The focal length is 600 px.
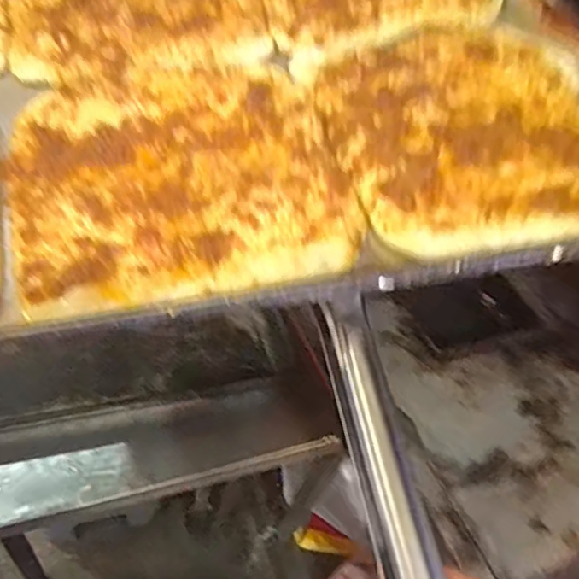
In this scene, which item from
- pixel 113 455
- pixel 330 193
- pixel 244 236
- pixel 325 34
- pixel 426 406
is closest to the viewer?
pixel 244 236

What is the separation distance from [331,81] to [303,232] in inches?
5.72

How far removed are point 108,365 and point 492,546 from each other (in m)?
0.481

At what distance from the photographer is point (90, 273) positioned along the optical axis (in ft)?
0.981

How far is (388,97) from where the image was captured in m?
0.424

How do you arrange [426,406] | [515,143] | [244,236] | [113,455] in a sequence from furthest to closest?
[113,455], [426,406], [515,143], [244,236]

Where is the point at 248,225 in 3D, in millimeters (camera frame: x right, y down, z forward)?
(-24, -35, 324)

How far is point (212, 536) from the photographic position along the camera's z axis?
1291mm

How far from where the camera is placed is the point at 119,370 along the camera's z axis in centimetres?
76.5

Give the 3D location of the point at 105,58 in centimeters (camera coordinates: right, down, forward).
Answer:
(-12.8, -16.1, 39.9)

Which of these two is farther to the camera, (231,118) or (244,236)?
(231,118)

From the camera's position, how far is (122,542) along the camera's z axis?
4.125ft

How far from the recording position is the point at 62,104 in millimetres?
359

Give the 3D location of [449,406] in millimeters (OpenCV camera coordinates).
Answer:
(133, 102, 568)

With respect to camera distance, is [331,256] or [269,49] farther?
[269,49]

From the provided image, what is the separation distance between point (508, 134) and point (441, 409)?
250 mm

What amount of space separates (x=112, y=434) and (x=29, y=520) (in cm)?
13.6

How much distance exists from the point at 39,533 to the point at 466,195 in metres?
1.206

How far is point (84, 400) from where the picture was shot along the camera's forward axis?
2.255 ft

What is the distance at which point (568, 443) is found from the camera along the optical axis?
0.562 m

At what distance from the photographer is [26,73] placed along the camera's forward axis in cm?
39.2

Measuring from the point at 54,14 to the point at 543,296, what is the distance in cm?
53.2

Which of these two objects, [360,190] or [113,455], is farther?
[113,455]
